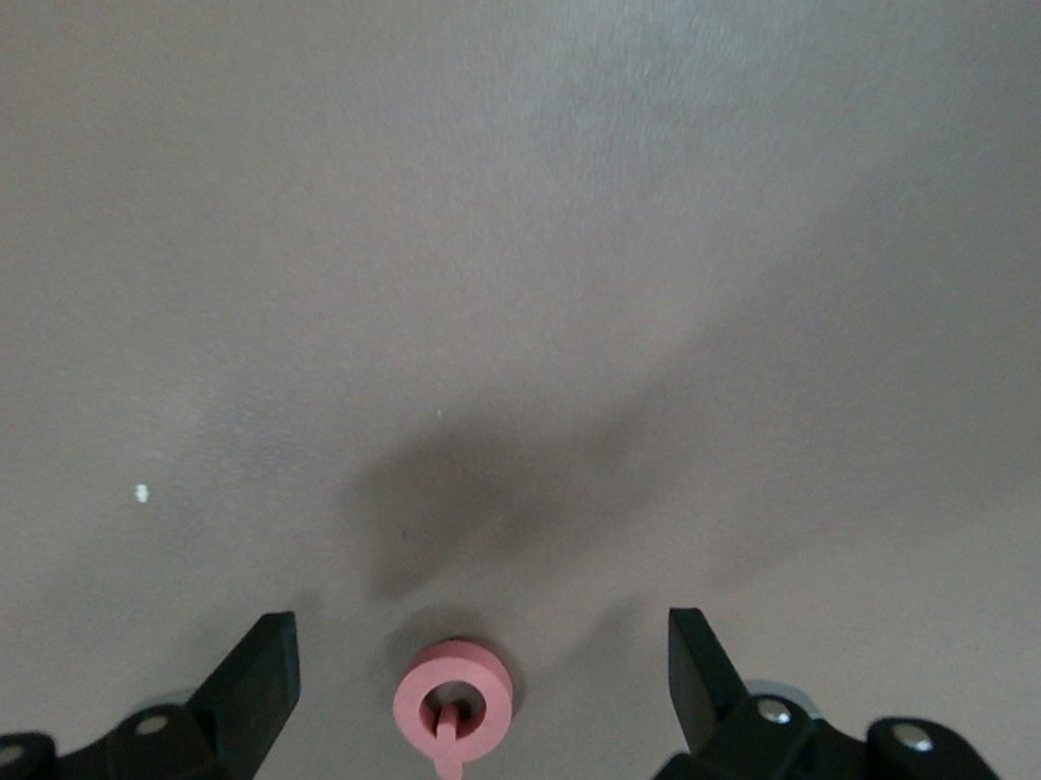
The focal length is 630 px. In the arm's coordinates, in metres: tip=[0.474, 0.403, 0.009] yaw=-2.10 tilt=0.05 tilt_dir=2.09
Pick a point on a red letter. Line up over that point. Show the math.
Red letter: at (452, 704)
Going straight down, the gripper lands at: (486, 597)
Gap right in the image: about -0.010 m
Gap up in the image: about -0.034 m
Image right, in the arm's axes = (cos(yaw), sin(yaw)) = (cos(-2.10), sin(-2.10)) = (-0.505, -0.863)
Image up, in the arm's axes = (-sin(yaw), cos(yaw)) = (0.863, -0.505)
Move = gap right * image right + gap up * image up = -0.010 * (-0.505, -0.863) + (-0.034) * (0.863, -0.505) = (-0.024, 0.026) m
New position = tip + move = (0.474, 0.403) + (-0.024, 0.026) = (0.450, 0.429) m
Length of the move = sqrt((-0.024)^2 + 0.026^2) = 0.035 m
Lined up before moving (within 0.02 m)? 0.035 >= 0.02, so no
